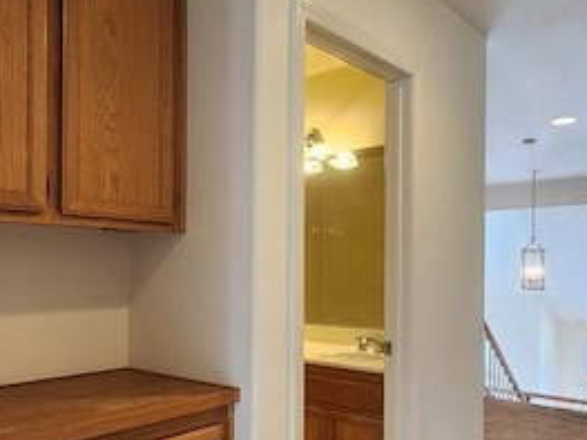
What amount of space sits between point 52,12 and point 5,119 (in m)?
0.34

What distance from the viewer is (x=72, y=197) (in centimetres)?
163

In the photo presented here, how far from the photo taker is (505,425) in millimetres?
4667

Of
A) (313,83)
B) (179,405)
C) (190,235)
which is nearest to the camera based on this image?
(179,405)

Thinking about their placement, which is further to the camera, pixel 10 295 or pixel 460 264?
pixel 460 264

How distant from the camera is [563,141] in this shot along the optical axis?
547 cm

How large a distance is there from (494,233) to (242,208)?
29.1 ft

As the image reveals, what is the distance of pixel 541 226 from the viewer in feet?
31.1

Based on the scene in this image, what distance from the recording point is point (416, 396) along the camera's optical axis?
2400 mm

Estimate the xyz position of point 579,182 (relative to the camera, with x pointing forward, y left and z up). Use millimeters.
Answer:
(7304, -3402, 408)

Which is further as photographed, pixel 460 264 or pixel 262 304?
pixel 460 264

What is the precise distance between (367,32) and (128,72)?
2.96ft

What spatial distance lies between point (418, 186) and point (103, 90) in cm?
134

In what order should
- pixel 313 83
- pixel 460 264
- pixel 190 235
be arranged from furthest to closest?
pixel 313 83, pixel 460 264, pixel 190 235

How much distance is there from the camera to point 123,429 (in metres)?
1.43

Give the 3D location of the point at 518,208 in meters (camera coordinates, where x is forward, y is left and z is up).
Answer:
(8.07, -2.99, 0.10)

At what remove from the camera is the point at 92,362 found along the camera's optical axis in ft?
6.46

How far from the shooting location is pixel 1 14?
1.53m

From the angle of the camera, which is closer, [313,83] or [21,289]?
[21,289]

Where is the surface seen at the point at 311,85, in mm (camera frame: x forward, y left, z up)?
(3851, -104, 817)

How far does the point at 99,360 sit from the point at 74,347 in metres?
0.11

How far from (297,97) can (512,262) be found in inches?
354

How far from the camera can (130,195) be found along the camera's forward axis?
1766 millimetres
